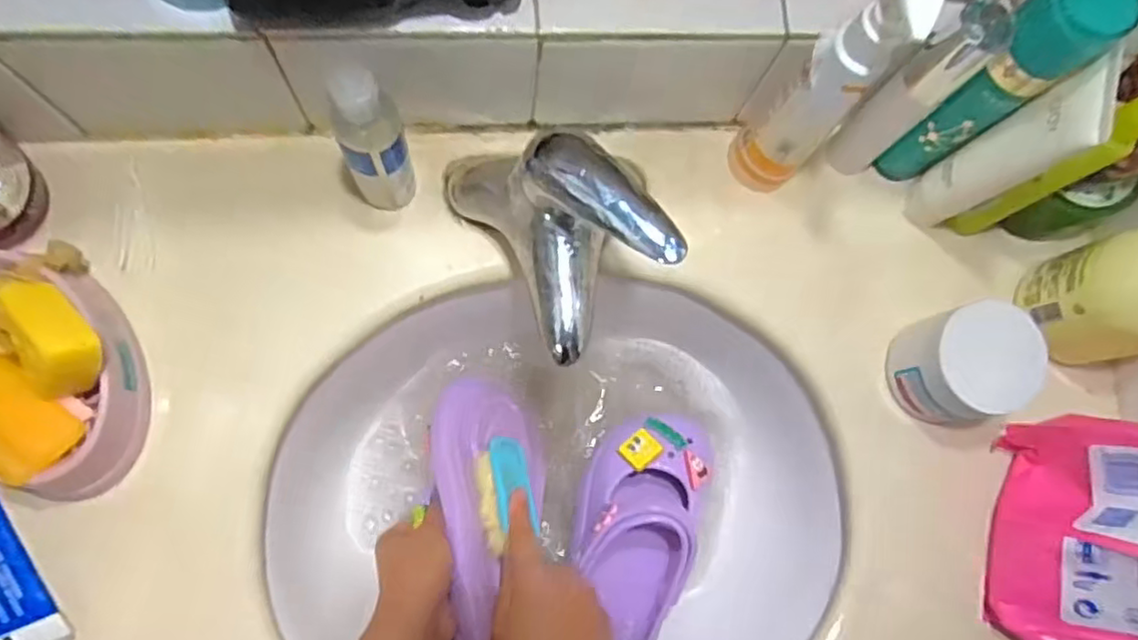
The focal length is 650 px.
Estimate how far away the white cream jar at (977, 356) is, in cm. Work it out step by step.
Edge pixels: (885, 363), (1049, 363)
Real size ≈ 11.6 cm
Apparent size = 1049 - 885 = 164 px
Distance = focal length · real size / apparent size = 650 · 11.6 / 164 = 46.0 cm
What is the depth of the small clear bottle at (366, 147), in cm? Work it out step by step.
Edge pixels: (346, 66), (396, 210)
Real size ≈ 9.2 cm
Apparent size = √((396 - 346)² + (210 - 66)²) = 152 px
Distance = focal length · real size / apparent size = 650 · 9.2 / 152 = 39.3 cm
